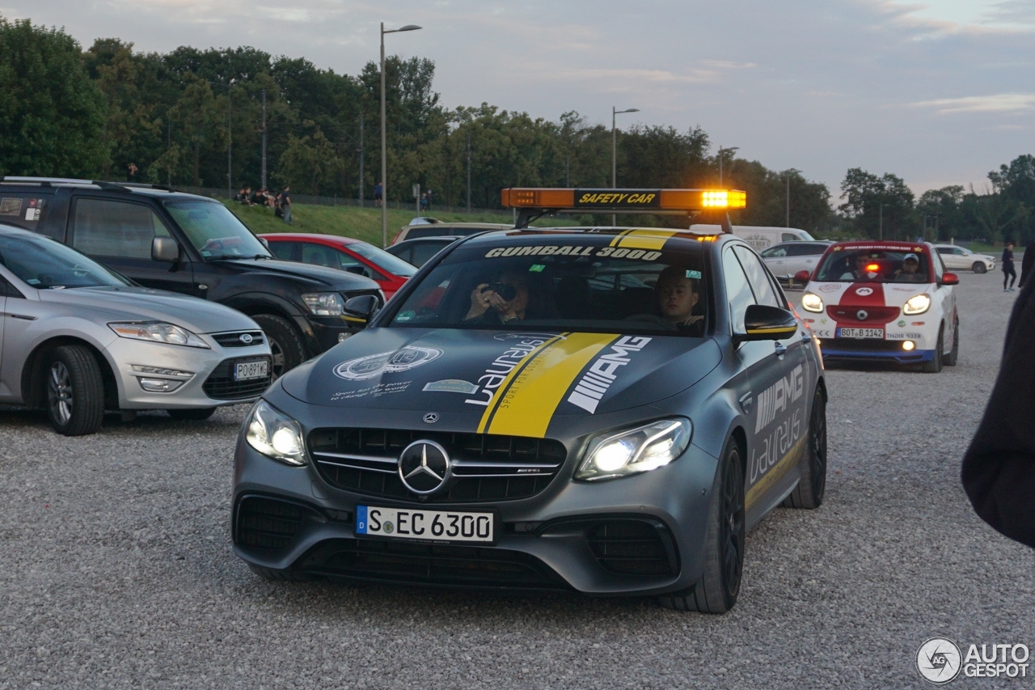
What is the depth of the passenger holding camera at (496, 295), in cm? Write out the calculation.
Opposite edges: (470, 298), (529, 298)
Physical size ≈ 26.8 cm
Size in the image = 529 − 470 = 59 px
Focal length ≈ 1290 px
Depth = focal length × physical size / size in the image = 1290 × 26.8 / 59 = 586.0 cm
